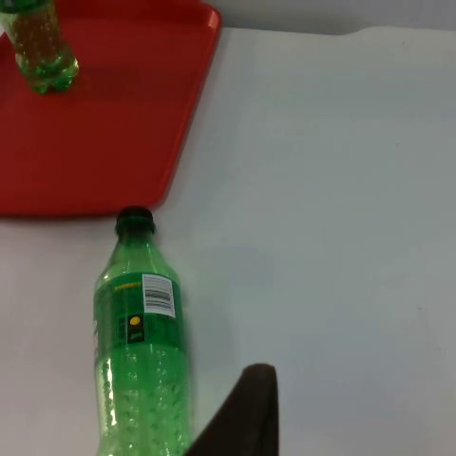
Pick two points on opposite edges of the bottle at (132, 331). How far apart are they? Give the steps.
Actual size ≈ 5.8 cm
Edge pixels: (94, 332), (182, 330)
Apparent size = √((182 - 94)² + (332 - 330)²) = 88 px
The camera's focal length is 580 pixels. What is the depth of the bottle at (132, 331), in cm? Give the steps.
Depth = focal length × actual size / apparent size = 580 × 5.8 / 88 = 38.2 cm
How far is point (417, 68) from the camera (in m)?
0.656
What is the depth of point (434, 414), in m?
0.400
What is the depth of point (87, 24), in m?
0.718
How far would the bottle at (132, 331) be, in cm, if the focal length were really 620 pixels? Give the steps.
Depth = focal length × actual size / apparent size = 620 × 5.8 / 88 = 40.9 cm
